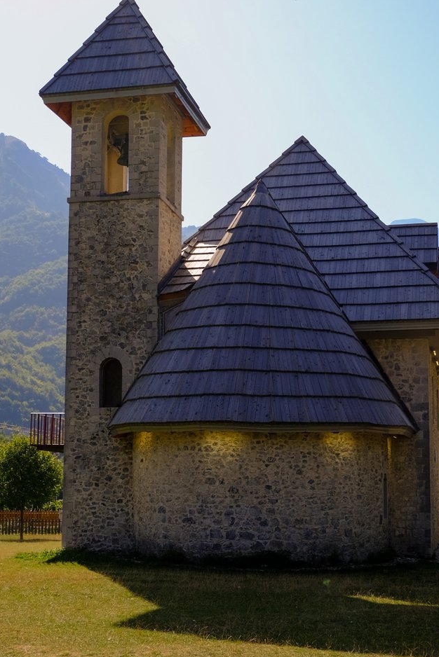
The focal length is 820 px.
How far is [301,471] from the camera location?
14.2 meters

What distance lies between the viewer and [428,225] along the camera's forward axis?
22.0 metres

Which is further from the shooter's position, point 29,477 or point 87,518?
point 29,477

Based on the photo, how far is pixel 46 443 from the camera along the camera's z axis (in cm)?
2203

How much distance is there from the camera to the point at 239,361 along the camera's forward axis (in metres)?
14.9

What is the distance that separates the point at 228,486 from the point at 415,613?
4.99 meters

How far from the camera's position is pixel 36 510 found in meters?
33.5

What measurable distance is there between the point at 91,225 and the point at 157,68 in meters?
3.84

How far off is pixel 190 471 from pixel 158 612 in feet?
15.3

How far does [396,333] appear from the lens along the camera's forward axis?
1729 centimetres

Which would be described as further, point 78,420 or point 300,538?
point 78,420

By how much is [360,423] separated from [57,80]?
36.2ft

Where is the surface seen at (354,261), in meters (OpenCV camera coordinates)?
(3.07, -1.52, 18.64)

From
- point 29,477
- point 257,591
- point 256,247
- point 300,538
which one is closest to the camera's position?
point 257,591

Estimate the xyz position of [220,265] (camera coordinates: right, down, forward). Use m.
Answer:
(0.03, -1.27, 16.80)

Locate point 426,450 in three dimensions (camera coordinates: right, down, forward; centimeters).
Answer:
(430, 254, 1671)

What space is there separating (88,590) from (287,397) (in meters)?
4.71

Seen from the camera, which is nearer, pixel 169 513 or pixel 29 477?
pixel 169 513

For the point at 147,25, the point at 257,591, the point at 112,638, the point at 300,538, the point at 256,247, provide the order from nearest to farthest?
the point at 112,638 < the point at 257,591 < the point at 300,538 < the point at 256,247 < the point at 147,25

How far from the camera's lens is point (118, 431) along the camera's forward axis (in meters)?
15.4

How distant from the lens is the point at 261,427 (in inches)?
544

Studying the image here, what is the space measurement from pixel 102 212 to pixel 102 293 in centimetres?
187

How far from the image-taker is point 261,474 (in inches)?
557
